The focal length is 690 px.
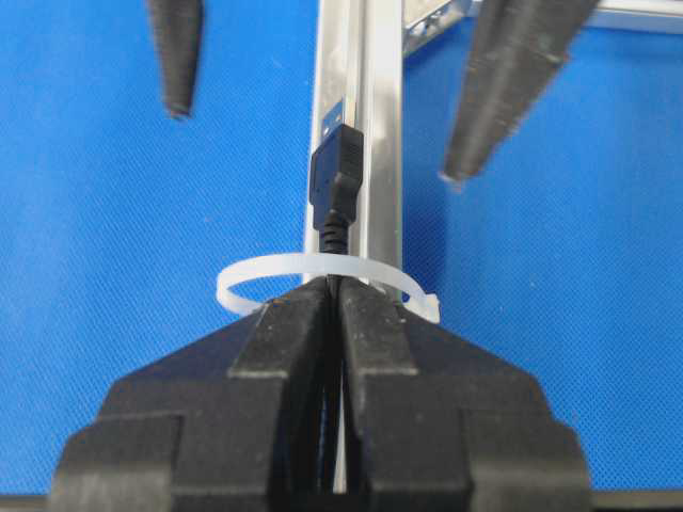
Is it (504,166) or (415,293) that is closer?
(415,293)

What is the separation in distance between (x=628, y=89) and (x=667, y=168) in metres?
0.038

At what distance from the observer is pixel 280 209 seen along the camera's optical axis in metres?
0.244

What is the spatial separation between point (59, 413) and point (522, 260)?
6.27 inches

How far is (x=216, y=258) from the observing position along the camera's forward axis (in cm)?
23.4

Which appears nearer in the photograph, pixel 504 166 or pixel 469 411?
pixel 469 411

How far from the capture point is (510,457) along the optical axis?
0.067 m

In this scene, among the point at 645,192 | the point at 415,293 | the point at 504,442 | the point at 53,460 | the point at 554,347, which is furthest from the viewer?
the point at 645,192

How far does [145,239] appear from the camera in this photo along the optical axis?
0.236m

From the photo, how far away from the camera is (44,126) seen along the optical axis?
0.252m

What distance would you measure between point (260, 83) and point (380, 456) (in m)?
0.220

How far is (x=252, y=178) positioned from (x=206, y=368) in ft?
0.562

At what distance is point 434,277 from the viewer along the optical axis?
23.7cm

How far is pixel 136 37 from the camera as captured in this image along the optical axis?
0.889 feet

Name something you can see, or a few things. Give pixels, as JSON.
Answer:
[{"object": "wire", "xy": [336, 192]}]

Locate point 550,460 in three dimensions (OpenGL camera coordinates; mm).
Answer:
(20, -19, -67)

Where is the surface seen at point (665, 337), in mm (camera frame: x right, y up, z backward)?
(110, -24, -233)

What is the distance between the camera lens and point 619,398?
0.223m
